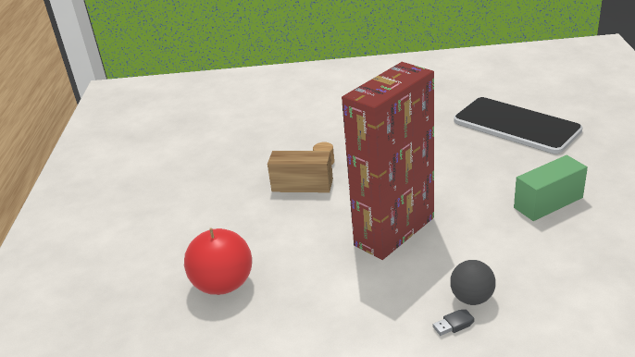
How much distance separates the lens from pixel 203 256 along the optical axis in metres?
0.636

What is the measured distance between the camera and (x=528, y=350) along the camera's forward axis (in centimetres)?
57.6

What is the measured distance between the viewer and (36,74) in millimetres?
990

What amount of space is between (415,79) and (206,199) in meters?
0.295

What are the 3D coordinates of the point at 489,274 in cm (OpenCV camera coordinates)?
(14.8, 8.3, 60.6)

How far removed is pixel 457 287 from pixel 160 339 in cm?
26.4

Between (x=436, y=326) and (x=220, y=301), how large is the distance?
20.1 centimetres

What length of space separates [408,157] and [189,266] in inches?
8.82

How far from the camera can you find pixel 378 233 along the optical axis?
67.1 centimetres

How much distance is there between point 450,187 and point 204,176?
288 mm

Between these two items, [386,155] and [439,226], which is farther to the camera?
[439,226]

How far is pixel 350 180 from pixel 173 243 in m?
0.207

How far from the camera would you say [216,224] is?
29.98 inches

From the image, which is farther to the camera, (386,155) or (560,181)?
(560,181)

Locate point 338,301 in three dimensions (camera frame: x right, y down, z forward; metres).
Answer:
(0.019, 0.112, 0.646)

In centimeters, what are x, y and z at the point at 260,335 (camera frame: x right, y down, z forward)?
(-5.0, 13.7, 62.0)

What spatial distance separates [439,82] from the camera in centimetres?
98.9

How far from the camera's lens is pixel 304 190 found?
2.607 ft

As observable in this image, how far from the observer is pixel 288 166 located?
2.555ft

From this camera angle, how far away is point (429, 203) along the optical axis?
71.6 centimetres
